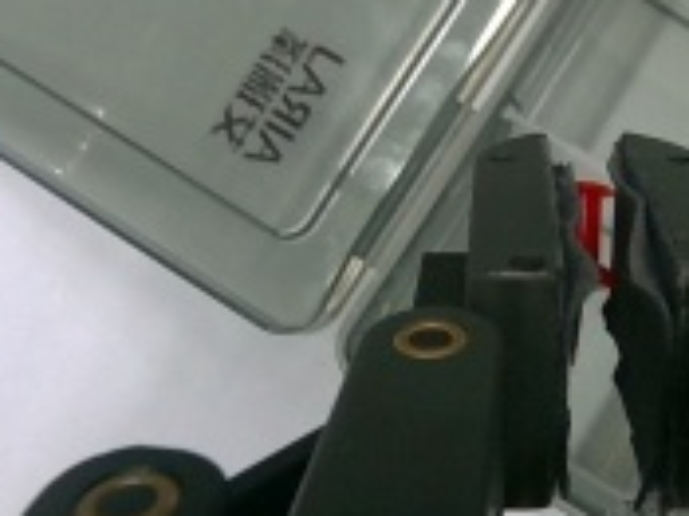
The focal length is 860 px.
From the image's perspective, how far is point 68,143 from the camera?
0.608ft

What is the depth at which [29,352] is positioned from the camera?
189 millimetres

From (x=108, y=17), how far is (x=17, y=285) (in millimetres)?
58

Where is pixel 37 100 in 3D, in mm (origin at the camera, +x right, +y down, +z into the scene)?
(-61, -32, 189)

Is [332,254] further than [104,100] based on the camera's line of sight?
No

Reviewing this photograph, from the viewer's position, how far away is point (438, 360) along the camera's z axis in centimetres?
7.1

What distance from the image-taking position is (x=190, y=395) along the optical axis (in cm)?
18.4

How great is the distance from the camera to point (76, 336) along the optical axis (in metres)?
0.188

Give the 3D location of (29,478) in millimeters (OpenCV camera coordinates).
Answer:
(-61, 44, 187)

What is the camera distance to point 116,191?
0.589 ft

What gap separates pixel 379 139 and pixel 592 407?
0.070 m

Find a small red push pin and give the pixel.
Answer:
[596,210]

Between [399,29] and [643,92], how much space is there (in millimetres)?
54

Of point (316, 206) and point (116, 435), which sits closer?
point (316, 206)

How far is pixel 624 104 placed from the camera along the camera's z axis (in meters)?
0.174

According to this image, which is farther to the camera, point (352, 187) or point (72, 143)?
point (72, 143)

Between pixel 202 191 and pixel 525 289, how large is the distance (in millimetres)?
104

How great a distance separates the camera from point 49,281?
0.621 feet
